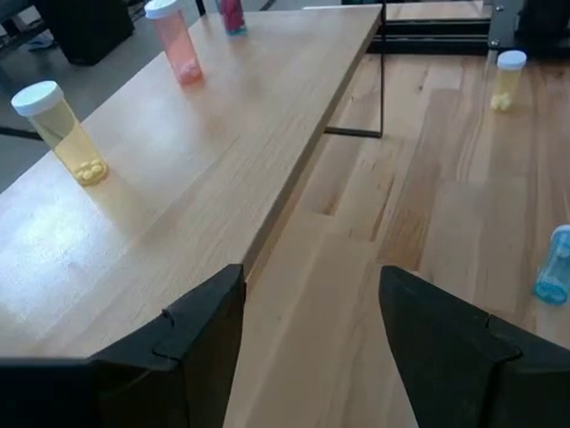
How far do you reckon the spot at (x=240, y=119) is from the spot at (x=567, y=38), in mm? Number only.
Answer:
462
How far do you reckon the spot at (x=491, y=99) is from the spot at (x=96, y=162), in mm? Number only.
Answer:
440
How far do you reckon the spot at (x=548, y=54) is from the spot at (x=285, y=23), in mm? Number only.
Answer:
354
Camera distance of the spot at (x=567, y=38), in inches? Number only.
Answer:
18.8
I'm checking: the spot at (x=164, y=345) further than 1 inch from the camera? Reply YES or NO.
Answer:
YES.
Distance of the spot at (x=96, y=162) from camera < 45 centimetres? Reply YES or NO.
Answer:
YES.
